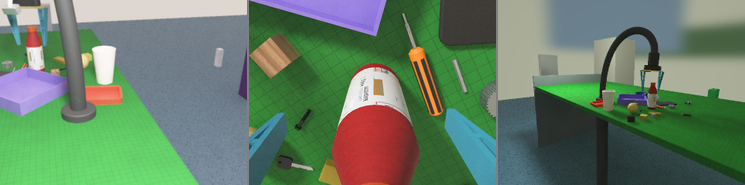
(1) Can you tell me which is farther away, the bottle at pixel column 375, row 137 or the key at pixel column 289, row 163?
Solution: The more distant is the key.
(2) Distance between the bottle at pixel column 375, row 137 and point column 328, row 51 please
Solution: Best guess: 132 millimeters.
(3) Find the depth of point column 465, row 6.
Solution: About 193 millimeters from the camera.
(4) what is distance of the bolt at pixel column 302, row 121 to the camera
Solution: 244 millimeters.
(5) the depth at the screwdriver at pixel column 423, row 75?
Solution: About 212 millimeters from the camera.
